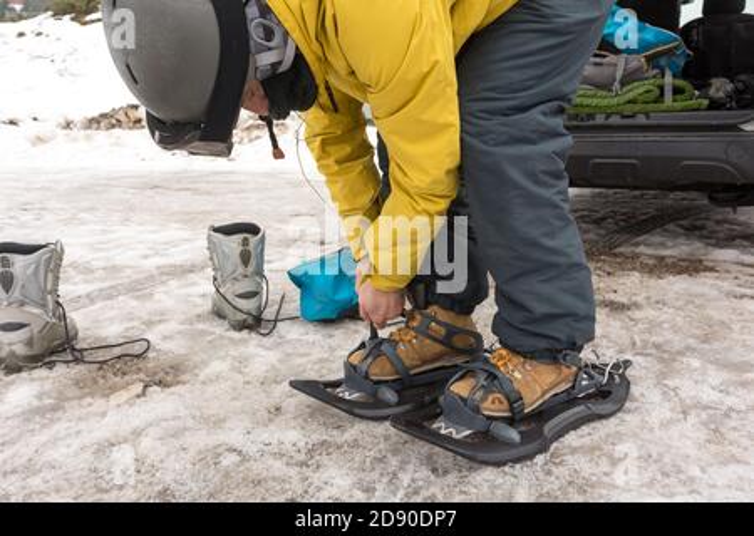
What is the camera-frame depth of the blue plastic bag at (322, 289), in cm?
249.0
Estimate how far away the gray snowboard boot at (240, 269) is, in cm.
246.7
